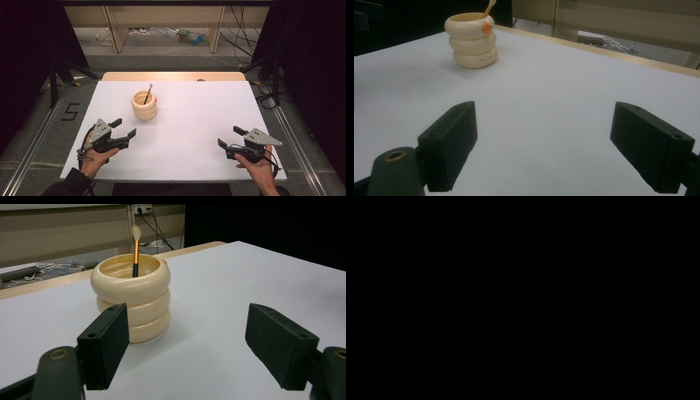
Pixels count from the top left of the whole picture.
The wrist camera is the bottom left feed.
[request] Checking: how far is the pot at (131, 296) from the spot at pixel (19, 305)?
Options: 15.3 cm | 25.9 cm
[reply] 25.9 cm
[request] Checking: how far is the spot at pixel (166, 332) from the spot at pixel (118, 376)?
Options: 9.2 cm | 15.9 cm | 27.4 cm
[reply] 9.2 cm
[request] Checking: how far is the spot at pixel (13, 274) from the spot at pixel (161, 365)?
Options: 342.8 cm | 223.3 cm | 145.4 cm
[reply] 223.3 cm
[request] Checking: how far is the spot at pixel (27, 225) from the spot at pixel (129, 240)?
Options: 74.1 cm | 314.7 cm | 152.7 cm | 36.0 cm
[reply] 74.1 cm
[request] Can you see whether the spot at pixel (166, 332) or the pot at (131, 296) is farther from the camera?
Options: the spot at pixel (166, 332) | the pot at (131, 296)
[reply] the spot at pixel (166, 332)
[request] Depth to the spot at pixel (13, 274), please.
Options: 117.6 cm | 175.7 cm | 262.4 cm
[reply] 175.7 cm
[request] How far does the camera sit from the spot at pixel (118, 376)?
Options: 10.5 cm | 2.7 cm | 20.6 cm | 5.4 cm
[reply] 20.6 cm
